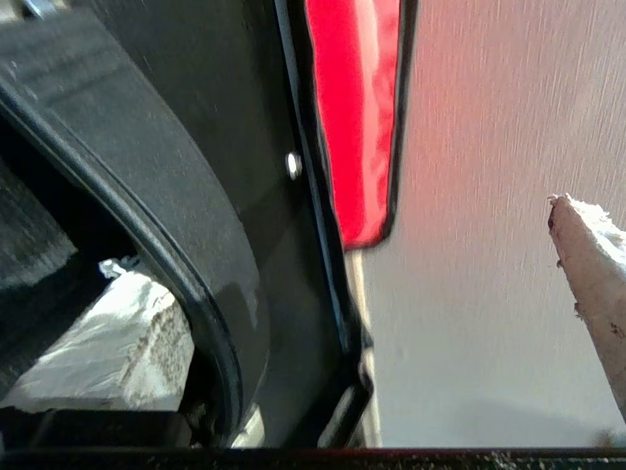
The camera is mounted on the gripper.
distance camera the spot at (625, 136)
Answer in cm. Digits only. 24.3
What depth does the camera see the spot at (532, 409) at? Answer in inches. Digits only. 16.2
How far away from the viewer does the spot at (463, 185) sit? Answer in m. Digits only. 0.326
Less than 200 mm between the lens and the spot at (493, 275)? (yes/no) no
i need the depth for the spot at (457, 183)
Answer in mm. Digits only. 328
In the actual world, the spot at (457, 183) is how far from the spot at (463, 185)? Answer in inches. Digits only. 0.2
